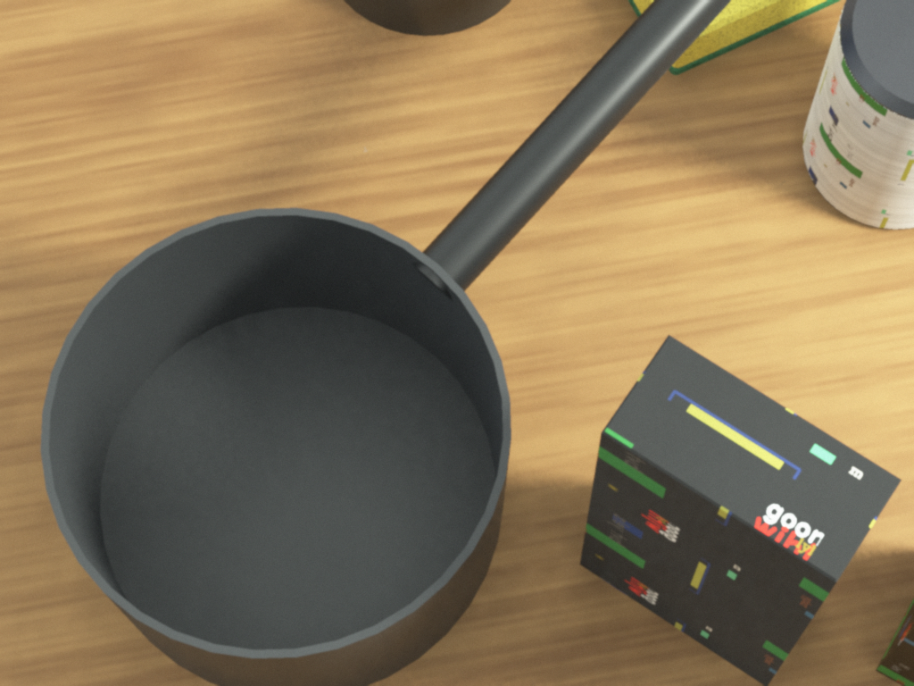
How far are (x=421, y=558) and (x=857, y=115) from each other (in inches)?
9.52

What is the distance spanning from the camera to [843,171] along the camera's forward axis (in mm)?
856

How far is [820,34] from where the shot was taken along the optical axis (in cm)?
91.9

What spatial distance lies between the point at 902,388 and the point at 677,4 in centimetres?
19.0

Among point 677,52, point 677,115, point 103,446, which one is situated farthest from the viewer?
point 677,115

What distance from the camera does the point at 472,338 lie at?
0.80 meters

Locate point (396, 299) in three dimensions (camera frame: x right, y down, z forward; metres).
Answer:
(-0.024, -0.017, 0.840)

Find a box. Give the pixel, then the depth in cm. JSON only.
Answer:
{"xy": [726, 509], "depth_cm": 66.5}

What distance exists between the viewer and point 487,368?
79.0 centimetres

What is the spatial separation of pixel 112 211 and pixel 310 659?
244mm

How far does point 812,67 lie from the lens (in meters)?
0.91

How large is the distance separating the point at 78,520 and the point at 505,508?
0.17 metres

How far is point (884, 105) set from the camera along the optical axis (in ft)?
2.59

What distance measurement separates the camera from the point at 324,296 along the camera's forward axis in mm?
863

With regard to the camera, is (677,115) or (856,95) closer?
(856,95)

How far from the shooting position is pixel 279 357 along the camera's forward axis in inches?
34.23

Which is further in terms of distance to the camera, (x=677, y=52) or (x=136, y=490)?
(x=136, y=490)

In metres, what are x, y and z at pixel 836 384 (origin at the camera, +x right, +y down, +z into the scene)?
(0.155, 0.017, 0.866)
